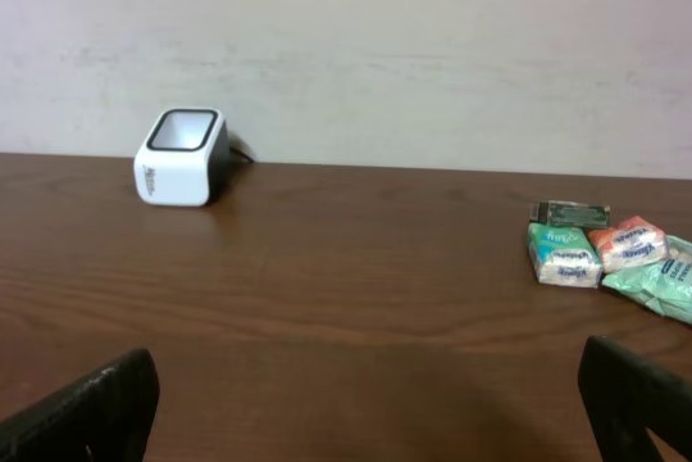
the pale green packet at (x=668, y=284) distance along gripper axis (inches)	8.9
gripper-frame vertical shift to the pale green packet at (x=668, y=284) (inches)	down 4.5
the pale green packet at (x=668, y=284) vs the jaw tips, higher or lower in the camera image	higher
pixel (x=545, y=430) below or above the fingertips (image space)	below
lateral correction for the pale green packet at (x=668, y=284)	right
